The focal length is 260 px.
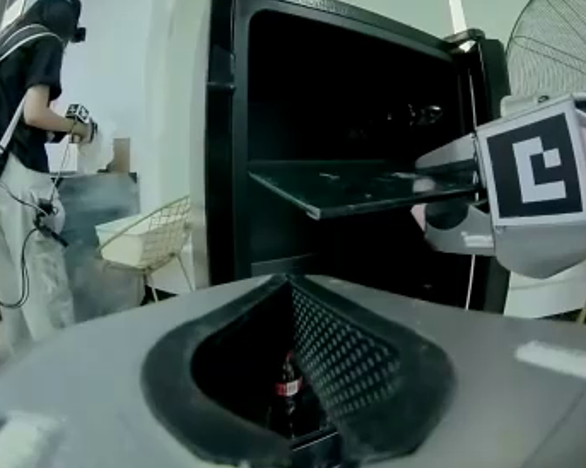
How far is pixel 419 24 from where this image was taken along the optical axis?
36.90 inches

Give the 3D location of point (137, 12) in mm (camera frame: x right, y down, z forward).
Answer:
(-977, -1280, 1021)

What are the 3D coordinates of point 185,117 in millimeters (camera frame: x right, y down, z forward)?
(-636, -654, 1314)

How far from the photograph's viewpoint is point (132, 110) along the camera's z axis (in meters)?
1.20

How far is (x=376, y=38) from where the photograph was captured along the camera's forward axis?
0.705ft

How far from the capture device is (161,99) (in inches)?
50.60

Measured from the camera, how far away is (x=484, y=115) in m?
0.28

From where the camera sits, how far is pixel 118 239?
0.89 metres

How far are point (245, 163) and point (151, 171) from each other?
1.43 meters

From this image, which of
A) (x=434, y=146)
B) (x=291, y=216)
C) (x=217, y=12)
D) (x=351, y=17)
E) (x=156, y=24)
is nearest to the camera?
(x=217, y=12)

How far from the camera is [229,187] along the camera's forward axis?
0.19 m

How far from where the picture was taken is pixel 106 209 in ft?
3.60

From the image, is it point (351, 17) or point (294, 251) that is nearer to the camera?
point (351, 17)

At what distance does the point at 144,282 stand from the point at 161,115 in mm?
991

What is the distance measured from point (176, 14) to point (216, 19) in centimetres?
170.0

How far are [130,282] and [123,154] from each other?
722mm

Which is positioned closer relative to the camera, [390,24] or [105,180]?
[390,24]
